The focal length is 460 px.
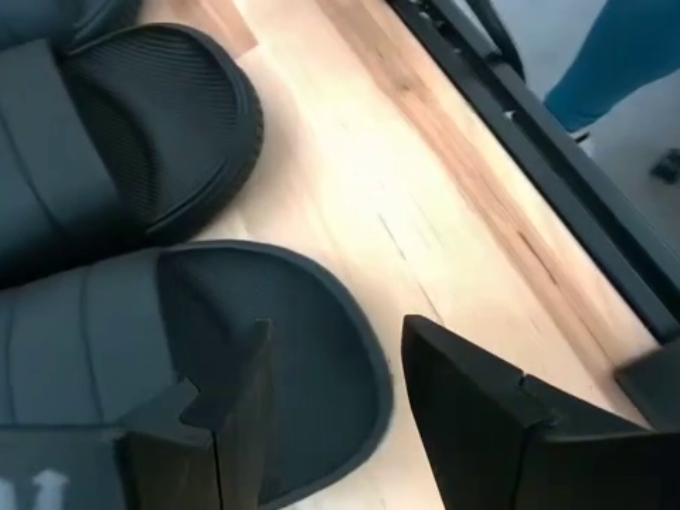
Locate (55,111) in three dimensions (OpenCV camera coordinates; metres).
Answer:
(-0.099, -0.050, 0.151)

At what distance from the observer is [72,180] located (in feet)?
0.475

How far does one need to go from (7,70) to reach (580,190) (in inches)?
8.36

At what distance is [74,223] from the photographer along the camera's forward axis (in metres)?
0.147

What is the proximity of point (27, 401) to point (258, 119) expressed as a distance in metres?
0.120

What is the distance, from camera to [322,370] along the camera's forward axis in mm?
139

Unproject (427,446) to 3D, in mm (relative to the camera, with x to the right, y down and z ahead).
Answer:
(17, 38, 92)

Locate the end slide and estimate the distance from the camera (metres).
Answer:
[184, 340], 0.134 metres

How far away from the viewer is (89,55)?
0.607 feet

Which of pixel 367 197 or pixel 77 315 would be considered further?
pixel 367 197

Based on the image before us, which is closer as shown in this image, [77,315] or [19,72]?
[77,315]

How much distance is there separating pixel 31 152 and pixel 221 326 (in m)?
0.086

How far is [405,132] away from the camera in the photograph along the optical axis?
183 mm

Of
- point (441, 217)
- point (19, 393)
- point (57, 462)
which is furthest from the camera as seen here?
point (441, 217)

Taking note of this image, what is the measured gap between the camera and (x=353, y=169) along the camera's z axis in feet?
0.600

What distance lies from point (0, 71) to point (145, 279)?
0.105 metres

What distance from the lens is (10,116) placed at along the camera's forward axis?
0.490 feet

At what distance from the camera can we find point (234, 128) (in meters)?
0.164
